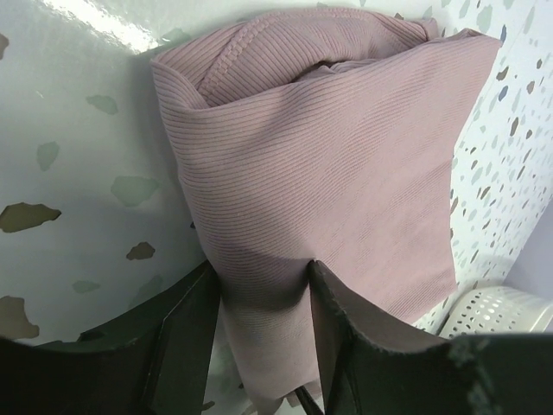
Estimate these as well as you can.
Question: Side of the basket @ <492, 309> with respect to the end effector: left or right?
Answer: right

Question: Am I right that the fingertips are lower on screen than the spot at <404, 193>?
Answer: yes

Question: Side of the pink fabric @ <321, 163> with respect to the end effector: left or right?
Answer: right

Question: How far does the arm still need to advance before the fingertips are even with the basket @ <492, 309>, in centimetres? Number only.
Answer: 10.9

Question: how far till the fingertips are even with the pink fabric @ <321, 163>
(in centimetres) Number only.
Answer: 1.7

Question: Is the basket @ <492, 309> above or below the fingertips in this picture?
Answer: below

